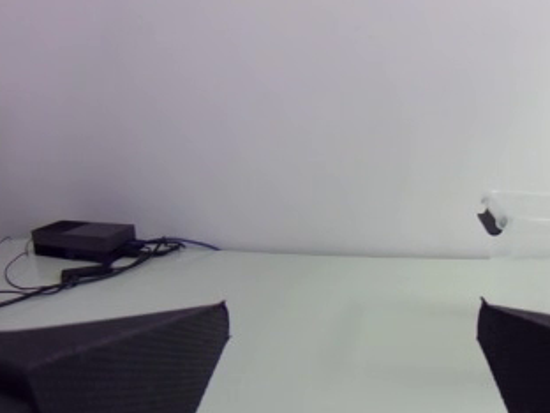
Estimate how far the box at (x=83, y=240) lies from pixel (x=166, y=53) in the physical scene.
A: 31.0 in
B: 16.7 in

B

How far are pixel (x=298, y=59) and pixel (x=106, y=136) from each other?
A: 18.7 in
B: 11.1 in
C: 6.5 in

A

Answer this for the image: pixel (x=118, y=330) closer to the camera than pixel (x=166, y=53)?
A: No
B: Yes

B

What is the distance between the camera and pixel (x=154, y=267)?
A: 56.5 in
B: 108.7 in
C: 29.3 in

C

